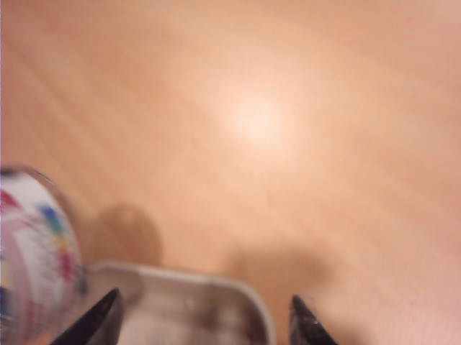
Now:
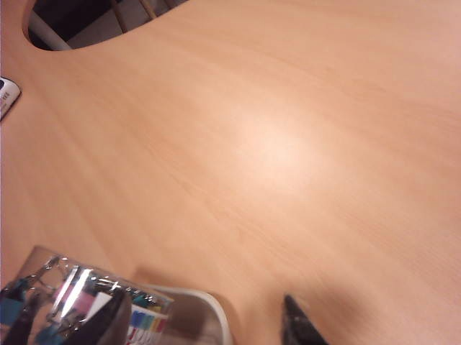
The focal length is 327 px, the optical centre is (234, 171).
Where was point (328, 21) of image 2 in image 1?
out of view
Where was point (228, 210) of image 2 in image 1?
[251, 170]
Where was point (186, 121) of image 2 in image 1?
[188, 68]
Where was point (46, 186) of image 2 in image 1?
[24, 151]
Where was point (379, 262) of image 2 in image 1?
[445, 222]
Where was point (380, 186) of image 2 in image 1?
[438, 133]
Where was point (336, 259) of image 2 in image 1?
[390, 221]
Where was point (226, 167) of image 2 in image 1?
[243, 120]
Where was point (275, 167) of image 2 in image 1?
[304, 118]
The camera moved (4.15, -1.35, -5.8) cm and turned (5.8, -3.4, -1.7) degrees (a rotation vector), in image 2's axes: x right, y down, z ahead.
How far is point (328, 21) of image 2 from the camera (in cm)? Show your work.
Same point in image 1: out of view, so can't triangulate
Depth by eye ≈ 46.3 cm
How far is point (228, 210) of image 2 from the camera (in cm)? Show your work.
Same point in image 1: (251, 170)
Lens distortion: small
Corrected for the turn = (251, 170) rotated by (-5.8, 3.4, 1.7) degrees = (270, 204)
Disparity in x = 270 - 228 = 42 px
Pixels from centre = 270 - 234 = 36 px
Depth = (focal length · move right - pixels from centre · move ahead) / disparity = (327 · 4.15 - 36 · (-5.8)) / 42 = (1357.05 - (-208.8)) / 42 = 1565.85 / 42 = 37.3 cm
